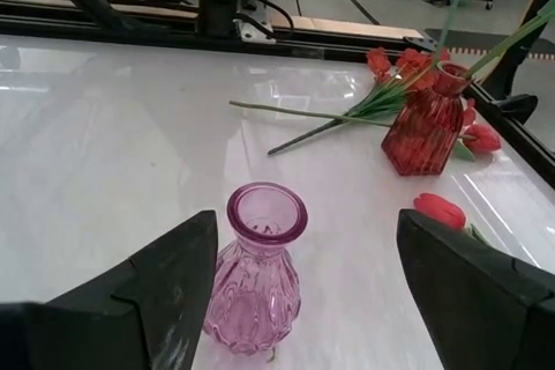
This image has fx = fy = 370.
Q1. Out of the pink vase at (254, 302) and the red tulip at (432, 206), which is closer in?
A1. the pink vase

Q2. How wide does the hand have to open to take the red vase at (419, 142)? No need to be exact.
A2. 58 mm

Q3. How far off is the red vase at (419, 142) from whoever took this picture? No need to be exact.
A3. 376 mm

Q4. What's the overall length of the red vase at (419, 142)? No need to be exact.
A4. 118 mm

